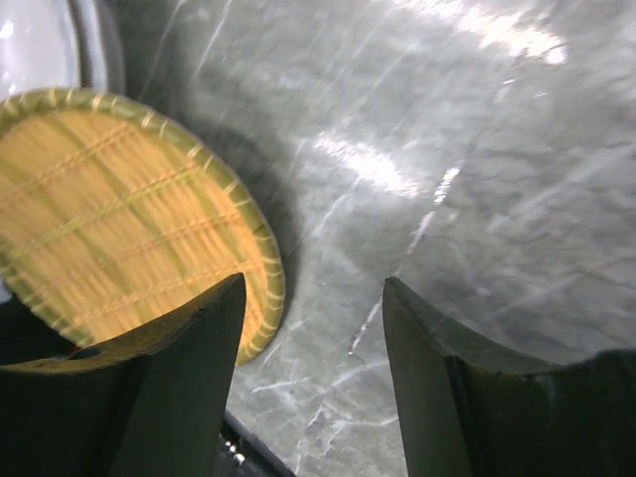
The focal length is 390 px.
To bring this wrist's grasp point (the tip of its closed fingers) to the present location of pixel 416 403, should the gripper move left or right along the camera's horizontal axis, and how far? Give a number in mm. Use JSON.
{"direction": "right", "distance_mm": 27}

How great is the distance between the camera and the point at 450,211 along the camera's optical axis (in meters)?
0.151

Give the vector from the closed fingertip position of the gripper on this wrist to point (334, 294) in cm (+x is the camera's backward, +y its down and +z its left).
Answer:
(-4.2, 1.0, -1.0)

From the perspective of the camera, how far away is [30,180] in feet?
0.661

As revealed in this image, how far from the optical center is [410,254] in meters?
0.164

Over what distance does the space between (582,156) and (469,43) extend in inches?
2.10

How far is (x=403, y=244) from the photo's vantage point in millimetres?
165

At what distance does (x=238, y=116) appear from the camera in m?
0.195

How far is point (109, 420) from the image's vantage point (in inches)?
2.36

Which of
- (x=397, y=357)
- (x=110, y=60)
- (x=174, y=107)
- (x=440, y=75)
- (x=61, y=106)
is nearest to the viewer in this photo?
(x=397, y=357)

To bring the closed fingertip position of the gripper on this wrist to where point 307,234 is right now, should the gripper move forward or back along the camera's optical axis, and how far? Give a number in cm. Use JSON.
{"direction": "forward", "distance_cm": 4.1}

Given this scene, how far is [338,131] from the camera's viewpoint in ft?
0.552

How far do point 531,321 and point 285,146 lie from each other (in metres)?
0.127

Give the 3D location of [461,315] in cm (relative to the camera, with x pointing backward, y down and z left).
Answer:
(-15.9, 3.2, -5.5)

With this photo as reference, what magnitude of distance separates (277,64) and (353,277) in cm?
10.3

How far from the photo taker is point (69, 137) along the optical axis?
18.0 cm

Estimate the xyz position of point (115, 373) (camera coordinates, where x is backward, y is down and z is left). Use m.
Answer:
(-0.061, 0.022, 0.033)

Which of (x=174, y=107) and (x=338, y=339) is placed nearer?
(x=338, y=339)

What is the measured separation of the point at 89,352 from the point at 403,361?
77 mm

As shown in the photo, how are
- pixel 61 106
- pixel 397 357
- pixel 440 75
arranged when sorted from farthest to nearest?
pixel 61 106
pixel 440 75
pixel 397 357

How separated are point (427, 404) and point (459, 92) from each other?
0.107 m

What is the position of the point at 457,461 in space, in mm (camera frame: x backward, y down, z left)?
(-70, 41, -24)

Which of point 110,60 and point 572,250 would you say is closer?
point 572,250

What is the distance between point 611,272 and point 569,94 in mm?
60

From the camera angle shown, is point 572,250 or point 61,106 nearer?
point 572,250

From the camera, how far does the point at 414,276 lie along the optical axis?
0.166 m

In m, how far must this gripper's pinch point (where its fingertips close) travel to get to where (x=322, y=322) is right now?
0.056
